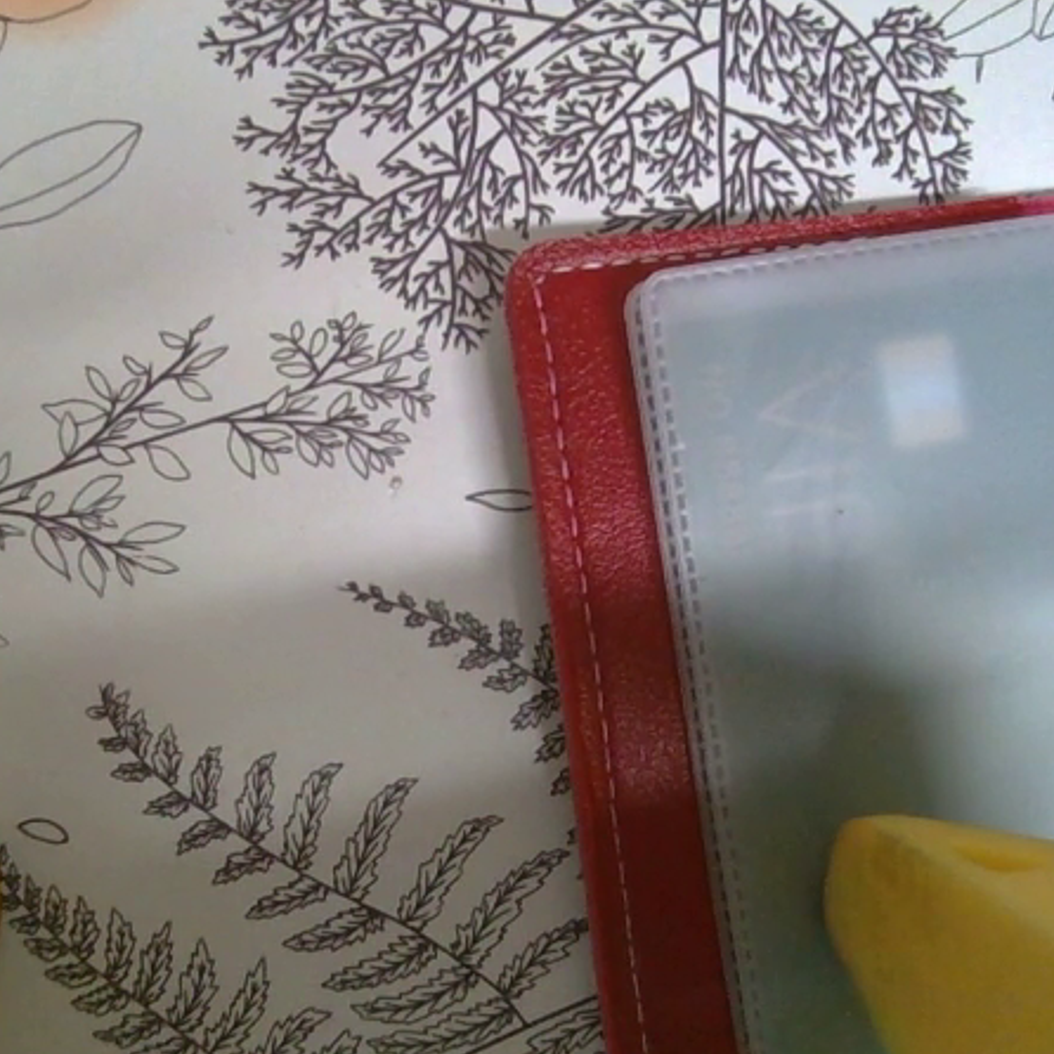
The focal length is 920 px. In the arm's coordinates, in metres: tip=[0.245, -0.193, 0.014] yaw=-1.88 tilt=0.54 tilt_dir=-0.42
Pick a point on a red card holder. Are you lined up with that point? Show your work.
Red card holder: pixel (662, 977)
Spot straight below the gripper: (441, 846)
Gap right in the image ≈ 0.023 m
Gap up in the image ≈ -0.014 m
Image right, in the arm's axes = (cos(yaw), sin(yaw)) = (cos(-1.88), sin(-1.88)) = (-0.304, -0.953)
Image up, in the arm's axes = (-sin(yaw), cos(yaw)) = (0.953, -0.304)
Move = gap right × image right + gap up × image up = 0.023 × (-0.304, -0.953) + (-0.014) × (0.953, -0.304) = (-0.020, -0.018) m
New position = tip + move = (0.245, -0.193) + (-0.020, -0.018) = (0.225, -0.211) m
Length of the move = √((-0.020)² + (-0.018)²) = 0.027 m
Lined up (within 0.02 m)? 0.027 ≥ 0.02, so no
